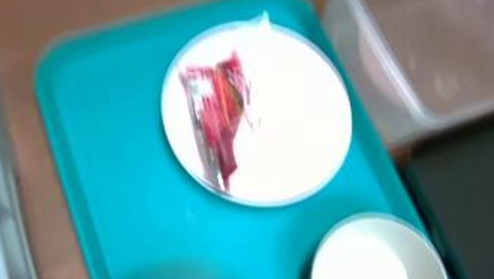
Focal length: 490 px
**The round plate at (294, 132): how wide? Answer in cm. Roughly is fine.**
19 cm

